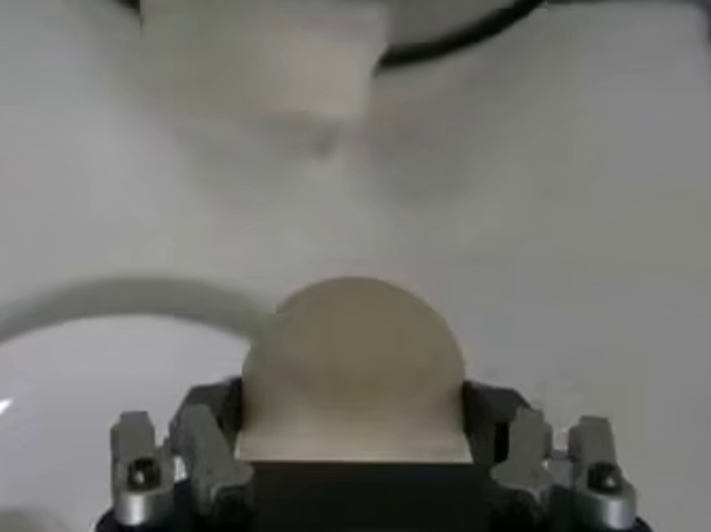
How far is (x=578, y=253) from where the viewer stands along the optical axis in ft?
1.525

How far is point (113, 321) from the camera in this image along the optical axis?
14.81 inches

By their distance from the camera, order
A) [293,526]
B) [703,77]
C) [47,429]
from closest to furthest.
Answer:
[293,526]
[47,429]
[703,77]

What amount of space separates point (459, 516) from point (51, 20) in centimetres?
39.8

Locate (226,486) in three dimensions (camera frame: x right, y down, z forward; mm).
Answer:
(-27, 46, 148)

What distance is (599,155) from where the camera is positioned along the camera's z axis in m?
0.479

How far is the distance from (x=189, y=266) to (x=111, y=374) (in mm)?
76

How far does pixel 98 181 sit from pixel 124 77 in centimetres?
6.8

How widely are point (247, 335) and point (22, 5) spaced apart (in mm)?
249

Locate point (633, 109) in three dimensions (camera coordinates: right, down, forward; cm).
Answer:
(19.1, -10.8, 49.0)

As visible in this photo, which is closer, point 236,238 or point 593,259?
point 236,238

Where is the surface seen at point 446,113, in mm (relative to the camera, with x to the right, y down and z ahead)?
(59, -100, 461)

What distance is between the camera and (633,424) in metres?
0.454

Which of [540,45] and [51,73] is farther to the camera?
[540,45]

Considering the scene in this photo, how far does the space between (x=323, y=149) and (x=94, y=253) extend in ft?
0.500

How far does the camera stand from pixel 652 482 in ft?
1.480

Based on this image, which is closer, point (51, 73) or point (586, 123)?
point (51, 73)

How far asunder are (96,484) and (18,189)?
0.175 meters

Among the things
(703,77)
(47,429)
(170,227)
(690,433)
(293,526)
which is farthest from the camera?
(703,77)

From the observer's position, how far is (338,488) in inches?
6.33

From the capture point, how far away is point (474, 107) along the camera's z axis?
0.466 meters

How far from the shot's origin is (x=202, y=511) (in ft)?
0.489

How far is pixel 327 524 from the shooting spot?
0.149 meters
